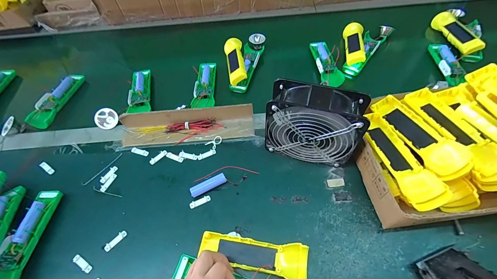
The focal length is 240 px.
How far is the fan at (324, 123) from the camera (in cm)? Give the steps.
Endpoints: (266, 106), (369, 124)
Real span ≈ 18.2 cm
Apparent span = √((369 − 266)² + (124 − 106)²) = 105 px
Distance from the camera = focal length × real span ÷ apparent span = 240 × 18.2 ÷ 105 = 41.6 cm
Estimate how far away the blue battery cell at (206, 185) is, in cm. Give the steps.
Endpoints: (190, 193), (225, 176)
Real span ≈ 7.0 cm
Apparent span = √((225 − 190)² + (193 − 176)²) = 39 px
Distance from the camera = focal length × real span ÷ apparent span = 240 × 7.0 ÷ 39 = 43.1 cm
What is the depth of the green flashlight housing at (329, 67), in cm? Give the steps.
Endpoints: (320, 42), (334, 87)
Real span ≈ 11.9 cm
Apparent span = √((334 − 320)² + (87 − 42)²) = 47 px
Distance from the camera = focal length × real span ÷ apparent span = 240 × 11.9 ÷ 47 = 60.8 cm
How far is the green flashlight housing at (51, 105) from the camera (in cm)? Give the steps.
Endpoints: (74, 74), (33, 127)
Real span ≈ 16.0 cm
Apparent span = √((74 − 33)² + (127 − 74)²) = 67 px
Distance from the camera = focal length × real span ÷ apparent span = 240 × 16.0 ÷ 67 = 57.3 cm
